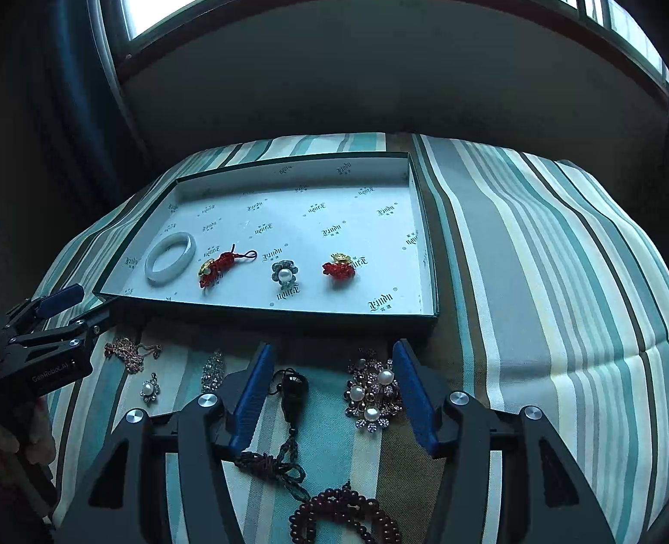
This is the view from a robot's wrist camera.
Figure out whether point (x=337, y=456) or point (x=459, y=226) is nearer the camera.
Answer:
Point (x=337, y=456)
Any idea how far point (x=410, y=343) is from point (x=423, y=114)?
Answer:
657 mm
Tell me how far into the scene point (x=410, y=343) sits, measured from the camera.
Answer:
168 mm
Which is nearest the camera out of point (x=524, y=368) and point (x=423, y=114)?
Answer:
Point (x=524, y=368)
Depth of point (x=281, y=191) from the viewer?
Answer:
310 mm
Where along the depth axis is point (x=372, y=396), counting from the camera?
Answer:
140 mm
